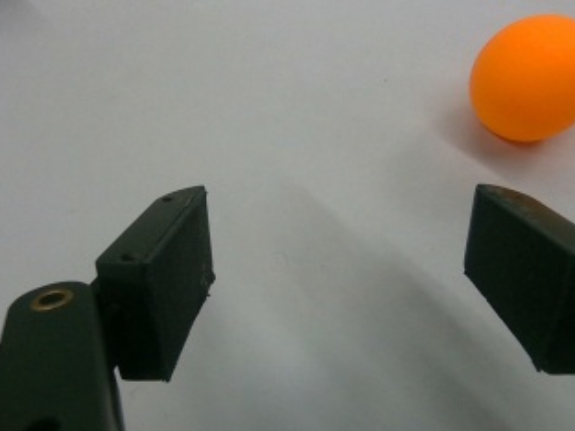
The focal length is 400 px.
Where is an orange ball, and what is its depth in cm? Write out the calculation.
Pixel: (537, 69)
Edges: (510, 25), (563, 130)
Span in the image = √((563 - 510)² + (130 - 25)²) = 118 px
True span ≈ 3.9 cm
Depth = focal length · true span / span in the image = 400 · 3.9 / 118 = 13.2 cm
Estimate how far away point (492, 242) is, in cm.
9.4
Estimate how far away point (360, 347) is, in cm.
11.9
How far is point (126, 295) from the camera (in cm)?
6.9
